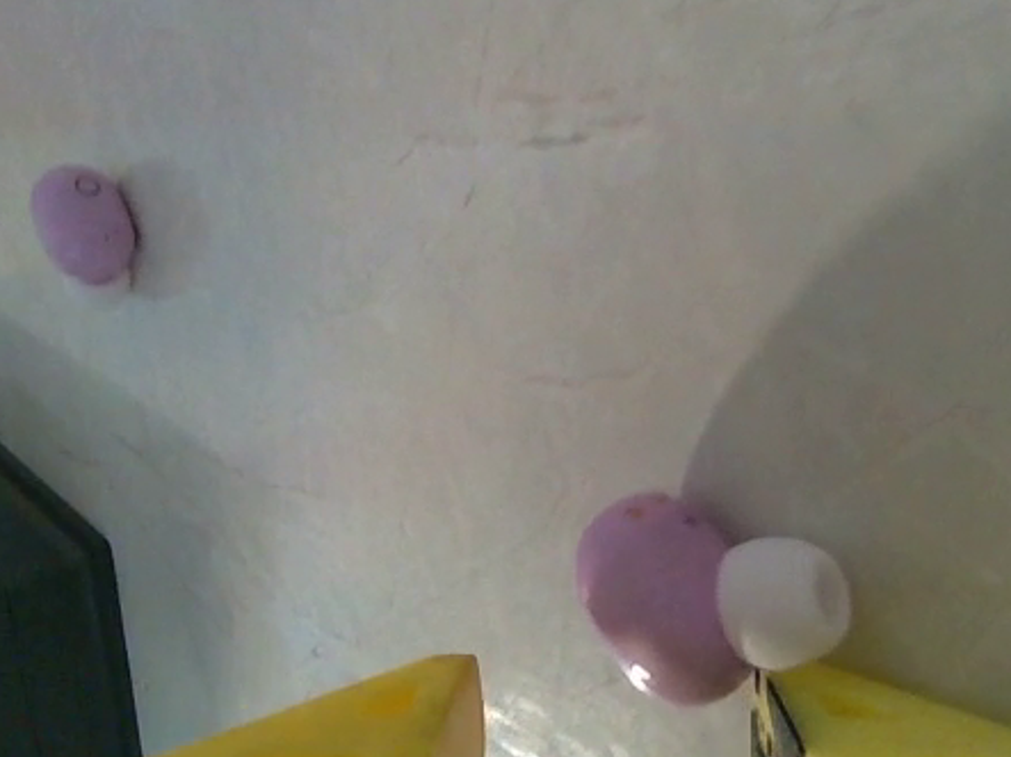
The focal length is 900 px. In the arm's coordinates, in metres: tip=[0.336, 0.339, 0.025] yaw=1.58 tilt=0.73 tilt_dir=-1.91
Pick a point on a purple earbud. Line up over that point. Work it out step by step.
Purple earbud: at (649, 598)
Spot straight below the gripper: (617, 703)
Gap right in the image: about 0.005 m
Gap up in the image: about 0.014 m
Image right, in the arm's axes = (cos(yaw), sin(yaw)) = (cos(1.58), sin(1.58)) = (-0.009, 1.000)
Image up, in the arm's axes = (-sin(yaw), cos(yaw)) = (-1.000, -0.009)
Move = gap right * image right + gap up * image up = 0.005 * (-0.009, 1.000) + 0.014 * (-1.000, -0.009) = (-0.014, 0.005) m
Target = tip + move = (0.336, 0.339) + (-0.014, 0.005) = (0.322, 0.344) m
Length of the move = sqrt((-0.014)^2 + 0.005^2) = 0.015 m
Lined up before the move (within 0.02 m)? 0.015 < 0.02, so yes
